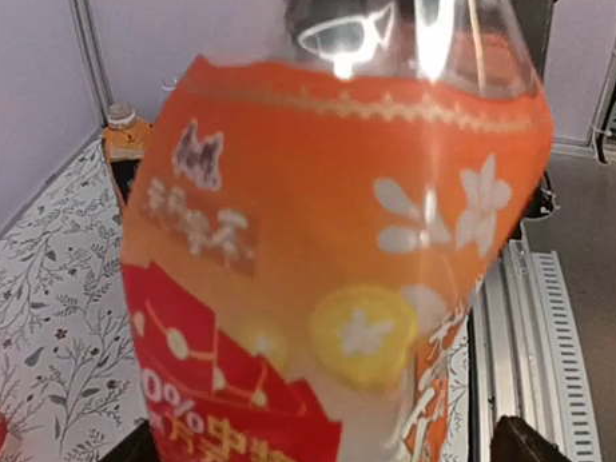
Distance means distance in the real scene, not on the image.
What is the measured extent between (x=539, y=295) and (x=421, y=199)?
54.2 cm

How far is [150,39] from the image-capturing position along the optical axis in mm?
813

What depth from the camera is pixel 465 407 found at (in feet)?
1.340

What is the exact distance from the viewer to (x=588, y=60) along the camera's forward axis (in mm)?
661

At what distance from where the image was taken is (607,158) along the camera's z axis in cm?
73.1

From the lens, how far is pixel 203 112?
0.053 meters

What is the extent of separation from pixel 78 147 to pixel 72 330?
485mm

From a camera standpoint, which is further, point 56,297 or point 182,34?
point 182,34

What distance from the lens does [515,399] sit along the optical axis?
0.407 meters

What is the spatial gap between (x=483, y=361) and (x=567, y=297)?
0.157 metres

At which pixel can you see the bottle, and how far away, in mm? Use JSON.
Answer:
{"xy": [310, 299], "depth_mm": 47}

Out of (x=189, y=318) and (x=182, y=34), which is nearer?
(x=189, y=318)

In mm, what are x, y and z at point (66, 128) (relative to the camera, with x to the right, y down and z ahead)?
(-485, -199, 810)

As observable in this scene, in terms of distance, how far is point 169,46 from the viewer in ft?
2.677

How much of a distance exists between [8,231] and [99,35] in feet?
1.468

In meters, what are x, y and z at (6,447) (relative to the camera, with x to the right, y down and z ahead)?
(-0.325, 0.233, 0.378)

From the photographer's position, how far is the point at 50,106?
2.467ft
